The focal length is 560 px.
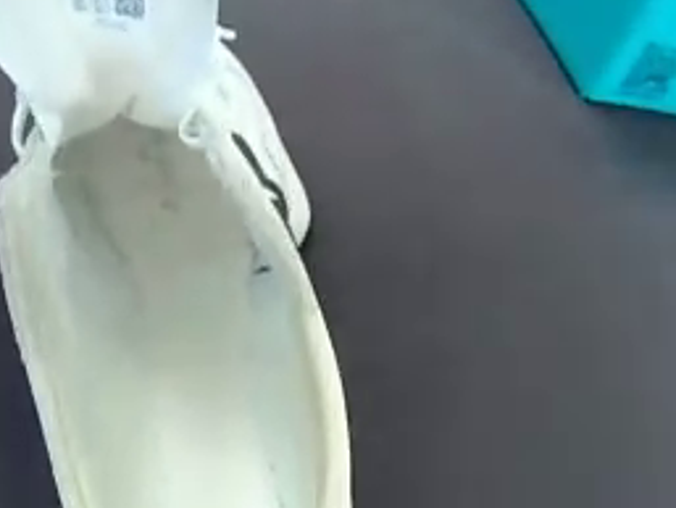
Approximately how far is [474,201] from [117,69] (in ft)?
0.582

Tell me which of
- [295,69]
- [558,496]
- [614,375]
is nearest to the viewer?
[558,496]

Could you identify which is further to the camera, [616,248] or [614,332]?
[616,248]

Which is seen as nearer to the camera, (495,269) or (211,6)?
(211,6)

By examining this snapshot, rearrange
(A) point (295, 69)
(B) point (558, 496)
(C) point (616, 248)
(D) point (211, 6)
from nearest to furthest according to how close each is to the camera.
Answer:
1. (D) point (211, 6)
2. (B) point (558, 496)
3. (C) point (616, 248)
4. (A) point (295, 69)

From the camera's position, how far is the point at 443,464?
209 mm

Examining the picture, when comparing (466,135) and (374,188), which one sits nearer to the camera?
(374,188)

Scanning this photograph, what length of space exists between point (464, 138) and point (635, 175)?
11.0 centimetres

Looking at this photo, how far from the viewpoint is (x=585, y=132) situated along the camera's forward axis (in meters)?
0.309

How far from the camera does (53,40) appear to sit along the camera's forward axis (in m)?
0.141

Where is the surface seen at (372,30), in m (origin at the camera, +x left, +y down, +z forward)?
(-0.025, -0.142, 0.329)

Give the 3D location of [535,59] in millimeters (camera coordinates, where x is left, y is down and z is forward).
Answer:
(-130, -134, 337)

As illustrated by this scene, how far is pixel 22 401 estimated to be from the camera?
201mm

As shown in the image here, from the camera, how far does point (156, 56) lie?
15.5 cm

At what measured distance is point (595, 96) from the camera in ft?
1.045

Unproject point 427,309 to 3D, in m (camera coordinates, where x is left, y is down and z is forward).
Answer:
(-0.039, 0.023, 0.241)

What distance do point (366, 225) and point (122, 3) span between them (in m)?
0.151

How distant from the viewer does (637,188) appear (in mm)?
295

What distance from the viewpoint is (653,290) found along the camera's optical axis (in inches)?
10.35

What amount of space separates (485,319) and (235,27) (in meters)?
0.224

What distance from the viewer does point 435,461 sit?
8.23 inches

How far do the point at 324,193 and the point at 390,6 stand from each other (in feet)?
0.543

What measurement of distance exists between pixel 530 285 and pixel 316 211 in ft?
0.345
